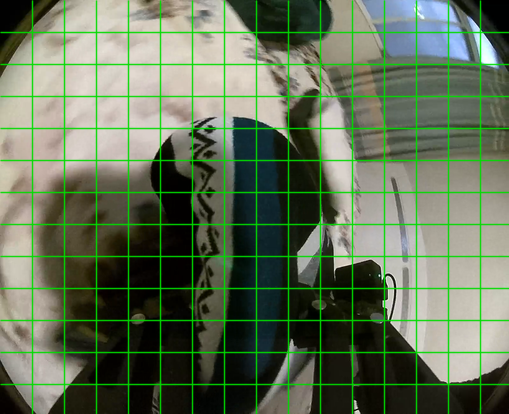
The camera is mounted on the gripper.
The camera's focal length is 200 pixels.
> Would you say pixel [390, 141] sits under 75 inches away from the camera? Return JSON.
{"estimate": true}
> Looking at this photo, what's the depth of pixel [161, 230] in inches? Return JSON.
{"estimate_in": 5.0}
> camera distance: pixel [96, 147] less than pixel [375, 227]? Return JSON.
{"estimate": true}
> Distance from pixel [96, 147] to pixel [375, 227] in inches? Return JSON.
{"estimate_in": 49.0}
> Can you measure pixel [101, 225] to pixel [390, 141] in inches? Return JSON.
{"estimate_in": 66.9}
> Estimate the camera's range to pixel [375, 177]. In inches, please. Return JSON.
{"estimate_in": 48.8}
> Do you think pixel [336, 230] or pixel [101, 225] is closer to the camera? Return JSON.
{"estimate": "pixel [101, 225]"}
